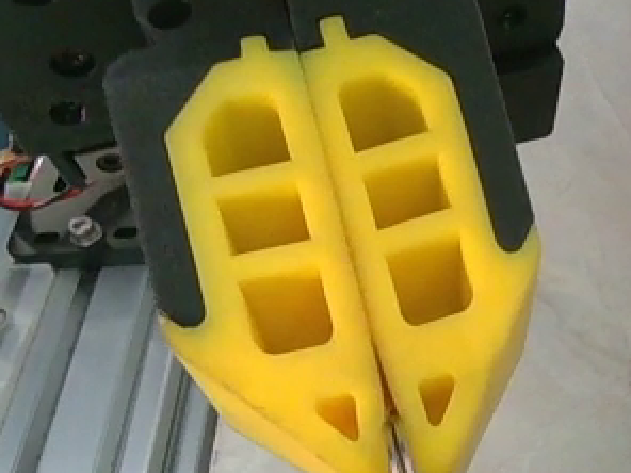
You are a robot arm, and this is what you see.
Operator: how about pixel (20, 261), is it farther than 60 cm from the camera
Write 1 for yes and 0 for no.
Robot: 0
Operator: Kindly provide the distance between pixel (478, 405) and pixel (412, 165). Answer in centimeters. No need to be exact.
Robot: 3 cm
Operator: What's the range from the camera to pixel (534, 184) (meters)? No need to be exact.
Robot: 0.36 m
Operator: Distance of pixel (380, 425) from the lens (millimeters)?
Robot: 105 mm
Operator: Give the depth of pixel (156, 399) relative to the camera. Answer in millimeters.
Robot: 323 mm
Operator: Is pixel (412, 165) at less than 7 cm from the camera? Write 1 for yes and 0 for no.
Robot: 0
